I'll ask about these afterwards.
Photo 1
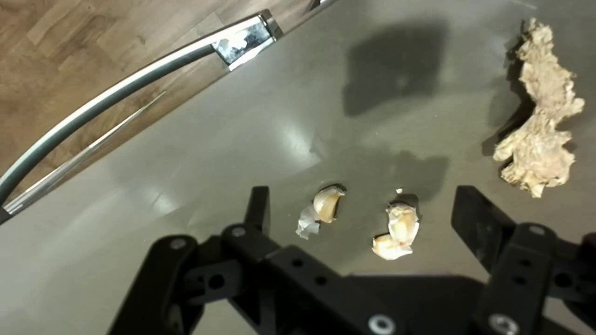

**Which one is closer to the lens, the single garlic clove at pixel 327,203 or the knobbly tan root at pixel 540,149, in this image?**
Closer: the knobbly tan root

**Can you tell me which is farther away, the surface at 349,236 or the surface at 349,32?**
The surface at 349,236, by depth.

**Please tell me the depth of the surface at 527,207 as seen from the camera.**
It's about 0.252 m away.

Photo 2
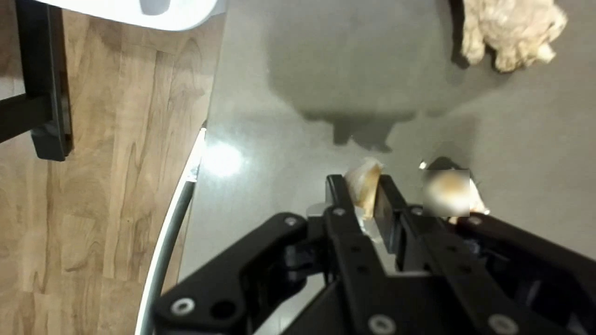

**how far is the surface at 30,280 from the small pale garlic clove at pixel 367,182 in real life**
About 1.688 m.

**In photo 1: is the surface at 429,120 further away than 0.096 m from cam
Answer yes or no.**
yes

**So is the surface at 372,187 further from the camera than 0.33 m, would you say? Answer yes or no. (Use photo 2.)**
no

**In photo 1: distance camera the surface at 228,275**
Close to 0.115 m.

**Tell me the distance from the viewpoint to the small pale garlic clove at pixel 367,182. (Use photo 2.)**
That's 0.164 m.

